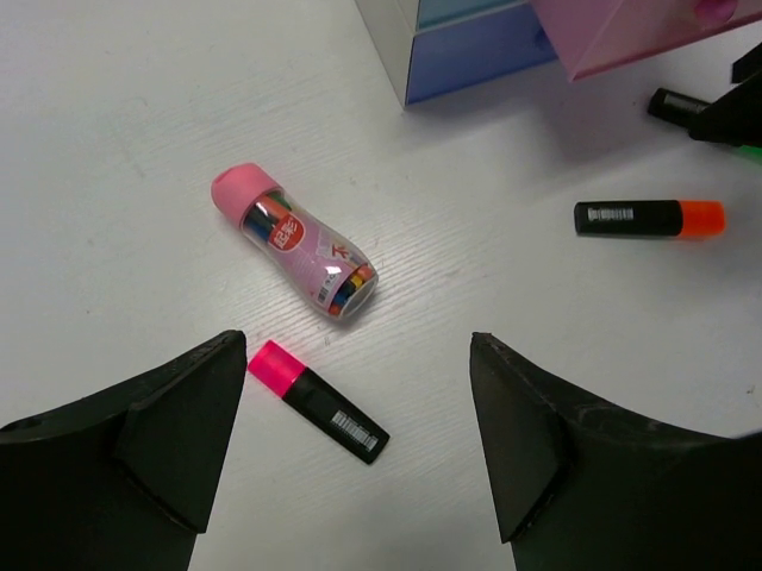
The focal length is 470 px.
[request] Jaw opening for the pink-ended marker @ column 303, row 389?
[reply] 2.6 cm, roughly.
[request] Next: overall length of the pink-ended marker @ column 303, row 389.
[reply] Looks like 10.3 cm.
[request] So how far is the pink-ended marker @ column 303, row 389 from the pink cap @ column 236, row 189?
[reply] 14.1 cm
